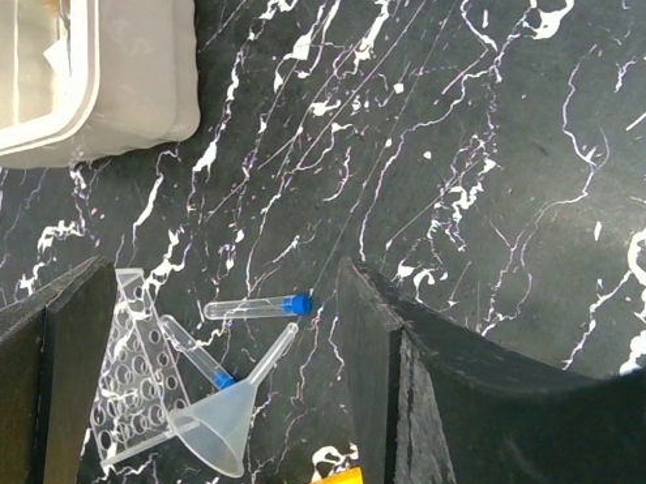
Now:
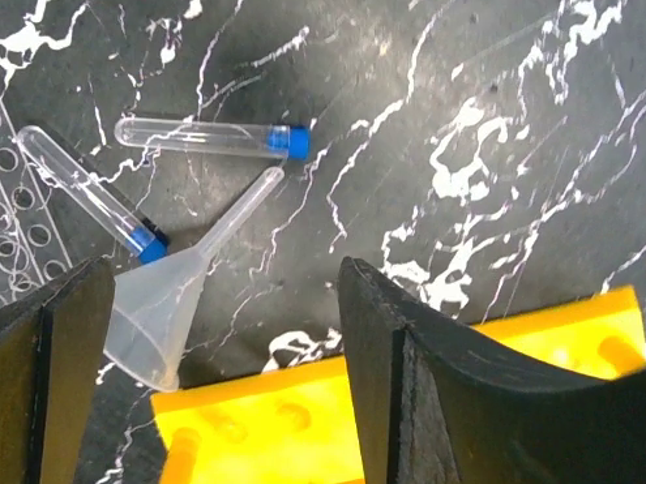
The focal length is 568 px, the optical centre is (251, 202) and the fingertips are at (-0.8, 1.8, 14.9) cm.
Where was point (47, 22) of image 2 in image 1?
[173, 257]
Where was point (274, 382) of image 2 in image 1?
out of view
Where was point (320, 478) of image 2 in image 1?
out of view
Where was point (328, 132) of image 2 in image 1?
[320, 296]
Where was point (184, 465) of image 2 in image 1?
out of view
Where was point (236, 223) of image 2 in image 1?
[272, 359]
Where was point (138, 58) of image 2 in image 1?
[216, 268]
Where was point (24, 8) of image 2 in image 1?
[163, 251]
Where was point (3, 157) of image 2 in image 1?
[153, 335]
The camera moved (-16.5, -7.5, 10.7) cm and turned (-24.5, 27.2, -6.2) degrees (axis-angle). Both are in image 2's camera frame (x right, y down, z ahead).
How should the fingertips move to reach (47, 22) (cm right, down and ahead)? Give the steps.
Same point in image 1: (173, 257)
Lens distortion: small
Without the rotation = (173, 257) rotated by (24.5, -27.2, 6.2) degrees = (-160, -44)
Parallax in x = -160 - 47 = -207 px
Pixels from centre = -160 - 251 = -411 px
Depth = (focal length · move right - pixels from centre · move ahead) / parallax = (568 · (-16.5) - (-411) · 10.7) / (-207) = (-9372 - (-4397.7)) / (-207) = -4974.3 / (-207) = 24.0 cm
Right of the camera = (x - centre x) · depth / focal length = (47 - 251) · 24.0 / 568 = -8.6 cm
Down from the camera = (y - centre y) · depth / focal length = (22 - 202) · 24.0 / 568 = -7.6 cm
From the fingertips = (right, down, depth) - fingertips = (-8.6, -7.6, 24.0) - (-0.8, 1.8, 14.9) = (-7.8, -9.4, 9.1) cm
Between the fingers? no
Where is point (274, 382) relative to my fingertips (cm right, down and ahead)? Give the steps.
Same point in image 1: out of view, so can't triangulate
Estimated depth ≈ 27.4 cm
Right of the camera = (x - centre x) · depth / focal length = (274 - 251) · 27.4 / 568 = 1.1 cm
Down from the camera = (y - centre y) · depth / focal length = (382 - 202) · 27.4 / 568 = 8.7 cm
From the fingertips = (right, down, depth) - fingertips = (1.1, 8.7, 27.4) - (-0.8, 1.8, 14.9) = (1.9, 6.9, 12.5) cm
Between the fingers? no
